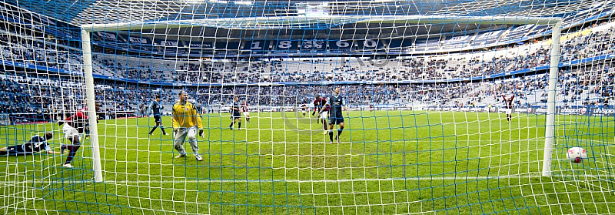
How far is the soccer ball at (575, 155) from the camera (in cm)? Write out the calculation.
Edge pixels: (566, 155), (587, 155)
Real size ≈ 34.8 cm
Apparent size = 587 − 566 = 21 px
Focal length ≈ 340 px
Distance = focal length × real size / apparent size = 340 × 34.8 / 21 = 563.4 cm
